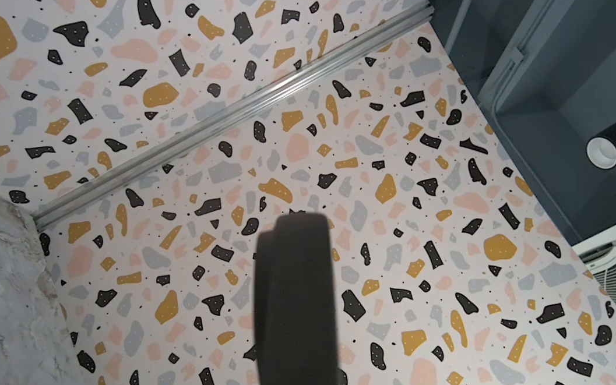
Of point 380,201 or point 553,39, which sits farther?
point 553,39

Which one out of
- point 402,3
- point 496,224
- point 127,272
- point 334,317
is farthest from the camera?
point 402,3

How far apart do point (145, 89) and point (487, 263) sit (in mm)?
720

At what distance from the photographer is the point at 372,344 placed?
72.6 cm

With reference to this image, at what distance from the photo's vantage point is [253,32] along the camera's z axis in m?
0.742

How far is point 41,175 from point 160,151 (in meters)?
0.222

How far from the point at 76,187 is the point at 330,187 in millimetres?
521

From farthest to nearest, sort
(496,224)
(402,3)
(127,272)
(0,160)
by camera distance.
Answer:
(402,3) → (496,224) → (127,272) → (0,160)

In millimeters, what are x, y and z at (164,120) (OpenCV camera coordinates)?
(-286, -128, 785)

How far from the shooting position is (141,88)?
2.295ft

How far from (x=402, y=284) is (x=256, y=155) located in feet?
1.294

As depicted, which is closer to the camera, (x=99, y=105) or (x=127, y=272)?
(x=99, y=105)

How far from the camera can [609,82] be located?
2737mm

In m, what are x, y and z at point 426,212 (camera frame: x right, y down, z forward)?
(0.243, 0.045, 0.827)

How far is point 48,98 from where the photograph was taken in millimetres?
614

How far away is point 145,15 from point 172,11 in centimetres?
4.2

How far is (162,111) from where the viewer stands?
76.5 centimetres

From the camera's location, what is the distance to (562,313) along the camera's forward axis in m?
0.764

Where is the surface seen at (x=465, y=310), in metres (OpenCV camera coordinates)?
(0.306, 0.219, 0.758)

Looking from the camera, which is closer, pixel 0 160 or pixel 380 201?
pixel 0 160

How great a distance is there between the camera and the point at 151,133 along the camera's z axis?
2.600 ft

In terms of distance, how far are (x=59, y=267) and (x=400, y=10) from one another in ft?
2.897

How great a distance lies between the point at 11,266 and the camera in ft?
1.949
